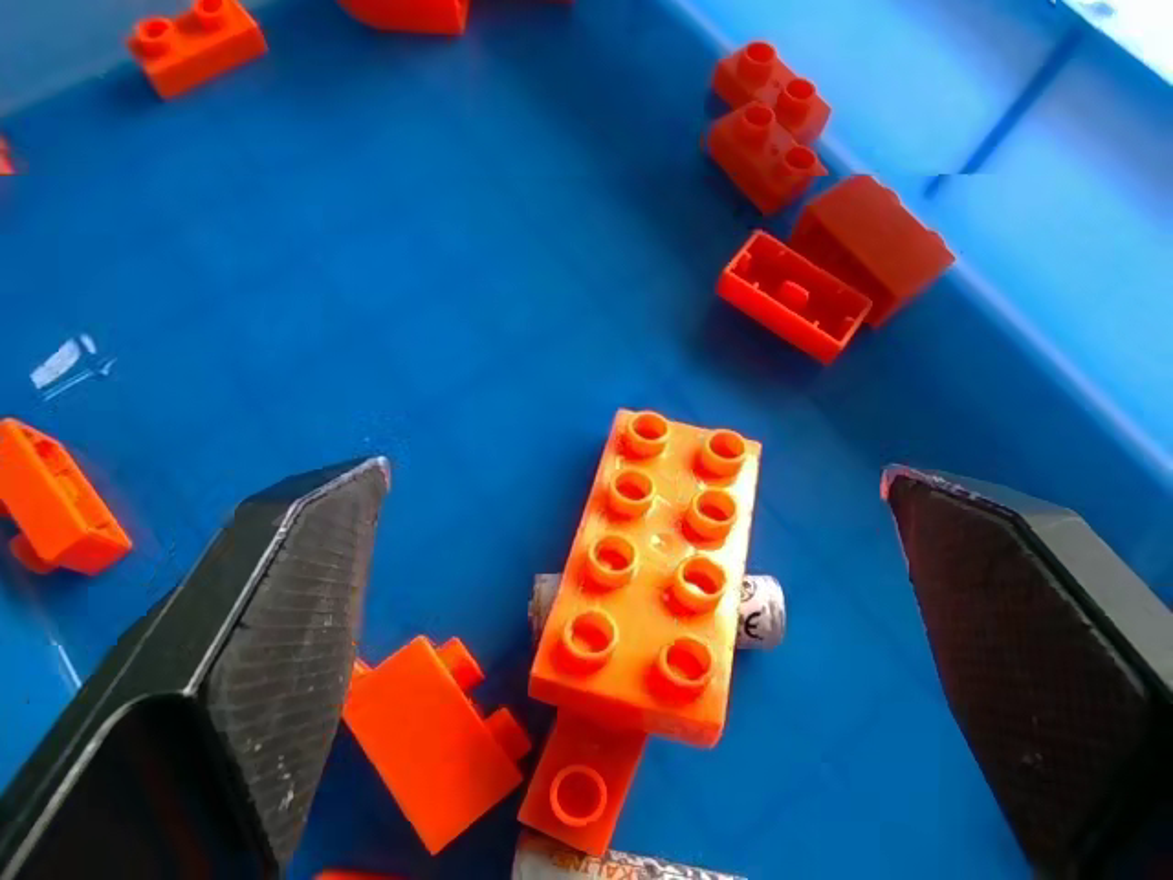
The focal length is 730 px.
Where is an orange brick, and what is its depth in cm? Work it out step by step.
Position in the image: (642, 631)
Edges: (570, 554), (738, 594)
Size in pixels = sqrt((738 - 570)^2 + (594 - 554)^2) = 173 px
Real size ≈ 2.9 cm
Depth = focal length * real size / size in pixels = 730 * 2.9 / 173 = 12.2 cm
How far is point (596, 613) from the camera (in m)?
0.112
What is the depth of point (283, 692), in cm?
6.8
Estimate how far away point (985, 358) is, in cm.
16.3
